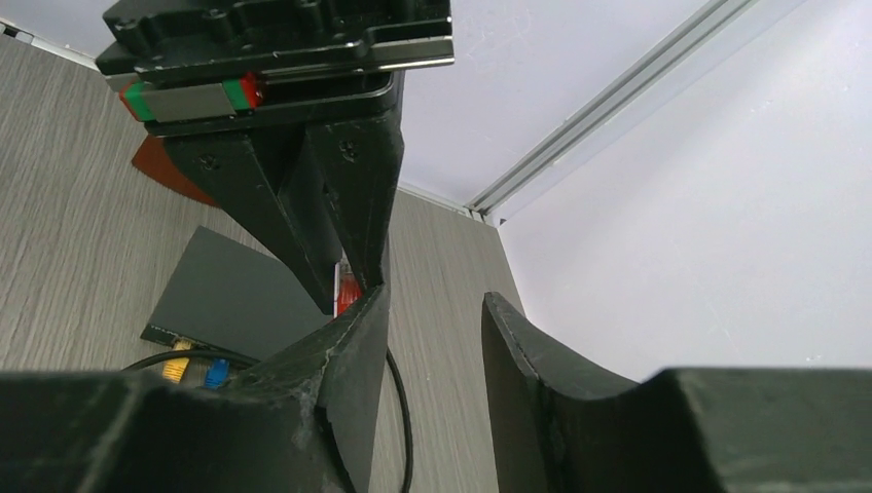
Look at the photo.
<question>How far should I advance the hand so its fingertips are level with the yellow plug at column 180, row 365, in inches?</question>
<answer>Close to 2.1 inches.</answer>
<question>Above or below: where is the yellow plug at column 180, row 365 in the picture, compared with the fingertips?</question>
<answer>The yellow plug at column 180, row 365 appears below the fingertips in the picture.</answer>
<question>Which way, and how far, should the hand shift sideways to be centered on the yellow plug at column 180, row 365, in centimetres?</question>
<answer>18.3 centimetres left, approximately.</answer>
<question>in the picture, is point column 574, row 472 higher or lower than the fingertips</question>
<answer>In the picture, point column 574, row 472 appears lower than the fingertips.</answer>
